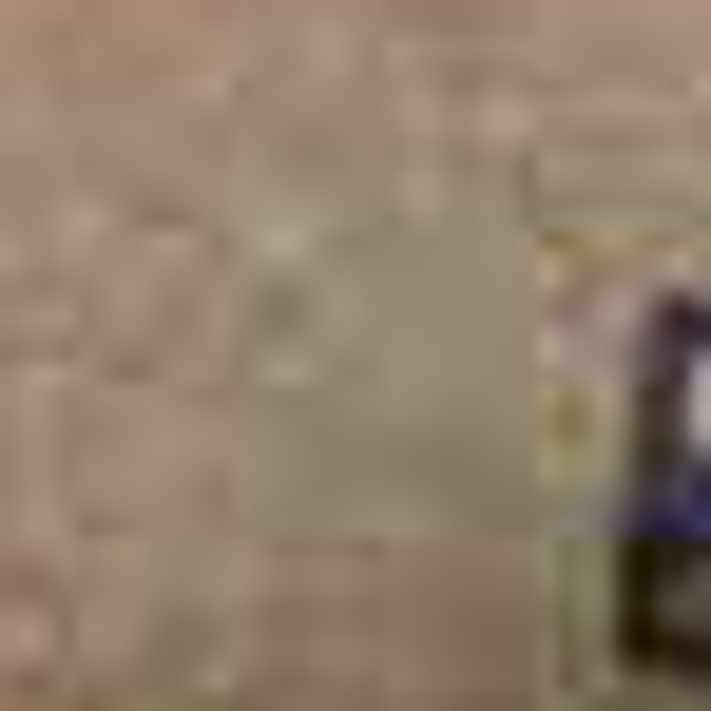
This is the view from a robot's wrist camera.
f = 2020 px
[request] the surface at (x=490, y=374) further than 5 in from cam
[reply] yep
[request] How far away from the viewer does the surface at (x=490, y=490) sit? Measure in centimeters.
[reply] 27.0 cm
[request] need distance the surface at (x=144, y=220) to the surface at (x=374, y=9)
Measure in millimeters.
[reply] 55 mm
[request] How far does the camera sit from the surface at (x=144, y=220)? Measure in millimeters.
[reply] 303 mm
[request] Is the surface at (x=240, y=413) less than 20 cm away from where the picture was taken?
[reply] nope
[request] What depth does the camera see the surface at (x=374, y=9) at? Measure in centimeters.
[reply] 32.6 cm
